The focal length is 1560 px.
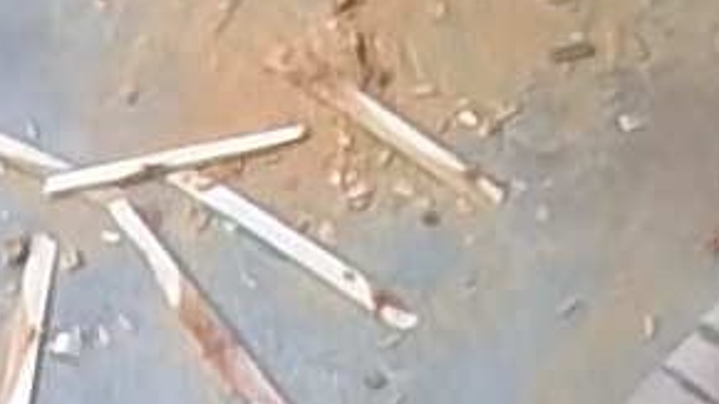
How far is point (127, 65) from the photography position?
1383 mm

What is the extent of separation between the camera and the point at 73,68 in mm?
1375

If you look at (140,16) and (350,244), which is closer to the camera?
(350,244)

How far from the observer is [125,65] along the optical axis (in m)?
1.382

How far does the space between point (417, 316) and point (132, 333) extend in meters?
0.220

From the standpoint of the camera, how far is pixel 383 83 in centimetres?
135.9

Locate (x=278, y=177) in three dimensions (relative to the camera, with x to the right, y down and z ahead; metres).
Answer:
(-0.067, -0.020, 1.288)

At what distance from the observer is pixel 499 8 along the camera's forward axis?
4.644 feet

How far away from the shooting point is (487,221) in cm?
126.2

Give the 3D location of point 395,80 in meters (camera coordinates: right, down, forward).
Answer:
(0.031, -0.105, 1.361)

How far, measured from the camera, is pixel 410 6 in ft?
4.647

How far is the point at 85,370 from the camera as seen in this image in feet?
3.871

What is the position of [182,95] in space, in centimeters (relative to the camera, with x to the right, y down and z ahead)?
(-15.6, -9.4, 136.6)

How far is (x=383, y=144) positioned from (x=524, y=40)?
0.579ft

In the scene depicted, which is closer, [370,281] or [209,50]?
[370,281]

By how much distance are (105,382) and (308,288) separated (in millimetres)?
174

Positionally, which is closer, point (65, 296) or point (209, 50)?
point (65, 296)

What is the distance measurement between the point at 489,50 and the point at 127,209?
354mm

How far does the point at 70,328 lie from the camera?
119.7cm

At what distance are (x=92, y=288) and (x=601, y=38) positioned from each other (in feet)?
1.656

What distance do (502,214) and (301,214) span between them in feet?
0.530
